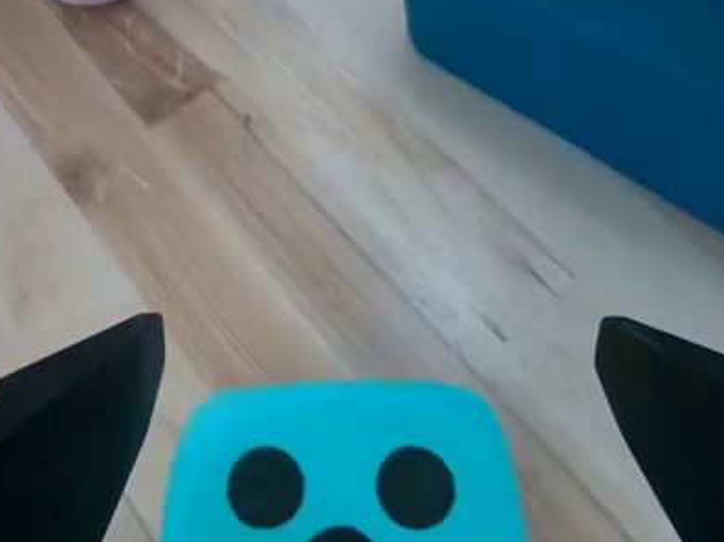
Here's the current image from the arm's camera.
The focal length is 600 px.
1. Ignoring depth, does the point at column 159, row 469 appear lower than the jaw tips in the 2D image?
Yes.
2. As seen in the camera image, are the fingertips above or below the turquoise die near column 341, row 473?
Above.
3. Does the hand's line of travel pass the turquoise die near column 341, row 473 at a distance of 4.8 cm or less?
Yes.
